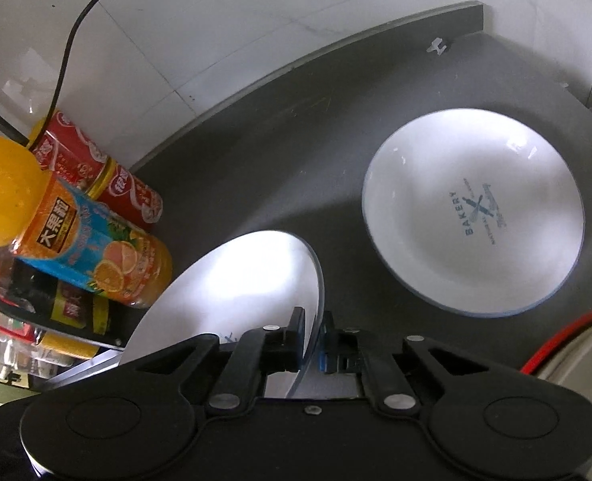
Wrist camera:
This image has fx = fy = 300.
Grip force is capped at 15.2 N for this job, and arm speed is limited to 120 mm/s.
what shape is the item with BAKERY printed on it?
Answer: It is round.
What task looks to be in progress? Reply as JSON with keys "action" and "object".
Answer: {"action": "pick up or place", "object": "white plate"}
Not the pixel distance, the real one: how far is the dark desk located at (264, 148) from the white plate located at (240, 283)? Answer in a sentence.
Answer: From the dark desk located at (264, 148) to the white plate located at (240, 283) it is 192 millimetres.
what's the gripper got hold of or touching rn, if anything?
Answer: a tilted white dish, by its rim
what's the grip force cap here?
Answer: 15.2 N
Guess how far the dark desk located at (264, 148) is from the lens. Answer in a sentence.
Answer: From where the picture was taken, the dark desk located at (264, 148) is about 338 millimetres away.
